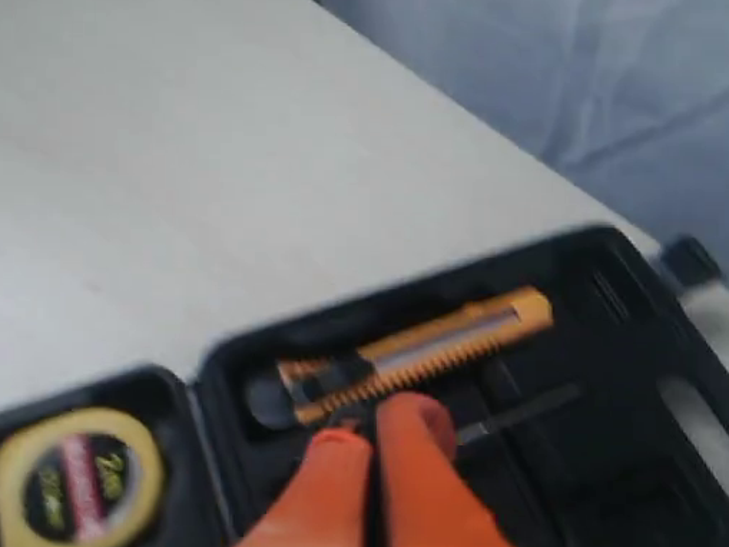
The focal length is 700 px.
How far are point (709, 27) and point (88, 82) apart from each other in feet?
1.16

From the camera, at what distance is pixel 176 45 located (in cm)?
44.7

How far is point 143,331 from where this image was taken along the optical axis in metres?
0.33

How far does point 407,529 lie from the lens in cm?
7.9

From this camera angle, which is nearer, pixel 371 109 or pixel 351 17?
pixel 371 109

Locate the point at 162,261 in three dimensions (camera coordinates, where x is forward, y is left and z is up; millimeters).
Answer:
(354, 100, 6)

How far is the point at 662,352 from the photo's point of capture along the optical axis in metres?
0.32

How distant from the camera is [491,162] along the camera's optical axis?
0.42m

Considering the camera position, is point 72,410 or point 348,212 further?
point 348,212

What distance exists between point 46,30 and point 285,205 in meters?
0.20

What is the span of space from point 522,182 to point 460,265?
0.10 meters

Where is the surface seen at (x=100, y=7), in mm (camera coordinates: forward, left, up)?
(461, 170, 171)

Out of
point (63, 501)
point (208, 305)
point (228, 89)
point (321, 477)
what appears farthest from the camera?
point (228, 89)

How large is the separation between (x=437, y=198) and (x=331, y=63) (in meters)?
0.12

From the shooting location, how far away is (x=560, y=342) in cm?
32.0

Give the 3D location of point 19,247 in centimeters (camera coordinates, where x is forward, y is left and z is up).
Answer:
(35.2, 16.9, 1.3)

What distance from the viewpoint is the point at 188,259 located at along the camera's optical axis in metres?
0.36

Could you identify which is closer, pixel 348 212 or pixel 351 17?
pixel 348 212

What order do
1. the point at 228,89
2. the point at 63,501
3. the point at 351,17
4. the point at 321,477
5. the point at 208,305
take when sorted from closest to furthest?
the point at 321,477, the point at 63,501, the point at 208,305, the point at 228,89, the point at 351,17

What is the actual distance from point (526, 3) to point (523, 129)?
0.10m

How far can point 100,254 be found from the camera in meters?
0.35

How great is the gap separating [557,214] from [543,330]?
0.10m

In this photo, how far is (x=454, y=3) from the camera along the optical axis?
51.5 centimetres
